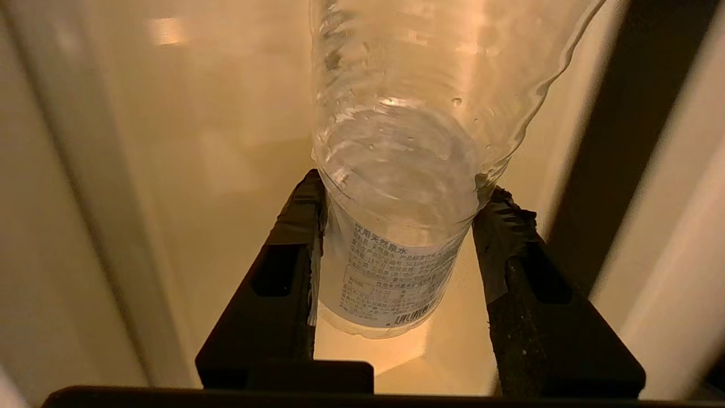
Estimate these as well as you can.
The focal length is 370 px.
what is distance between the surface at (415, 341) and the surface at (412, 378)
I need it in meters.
roughly 0.032 meters
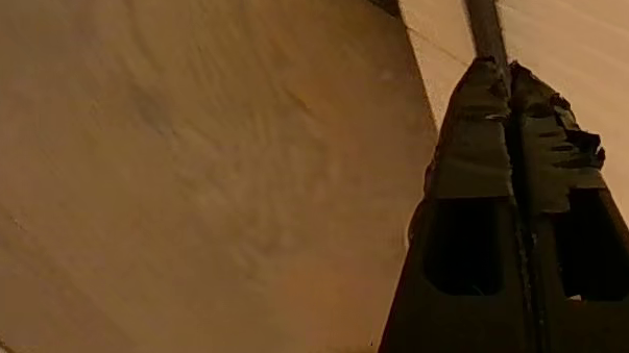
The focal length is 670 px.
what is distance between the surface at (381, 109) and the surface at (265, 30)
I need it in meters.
roughly 0.176 meters
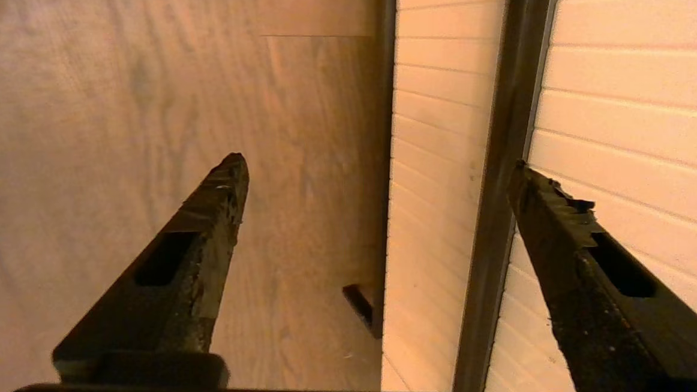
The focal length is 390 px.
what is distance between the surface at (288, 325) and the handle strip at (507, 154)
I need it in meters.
roughly 0.418 meters
